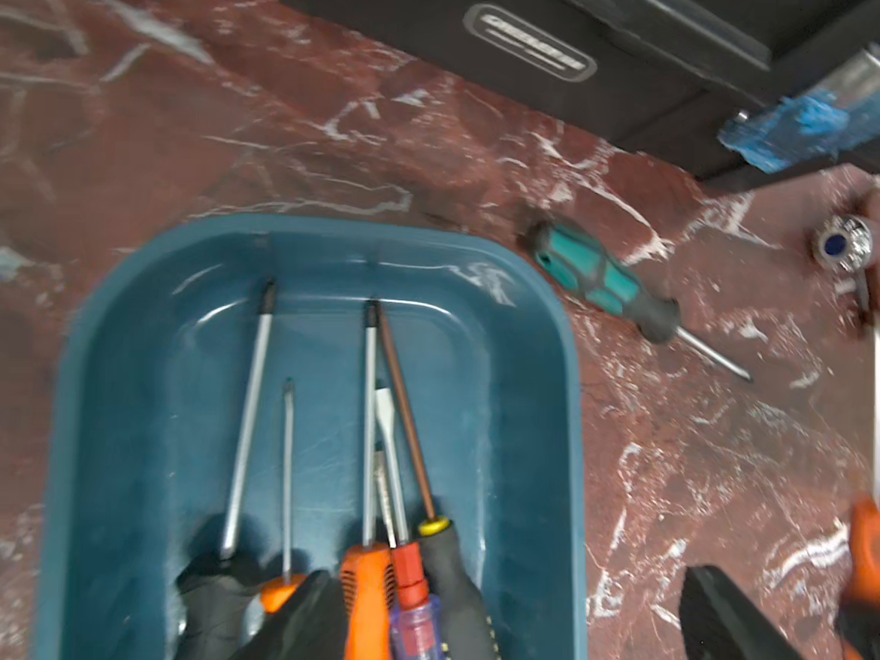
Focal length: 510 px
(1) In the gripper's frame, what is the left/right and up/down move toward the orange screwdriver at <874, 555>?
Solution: You'd move 14.2 centimeters right and 8.4 centimeters down.
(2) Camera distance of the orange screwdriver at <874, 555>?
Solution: 19.7 centimeters from the camera.
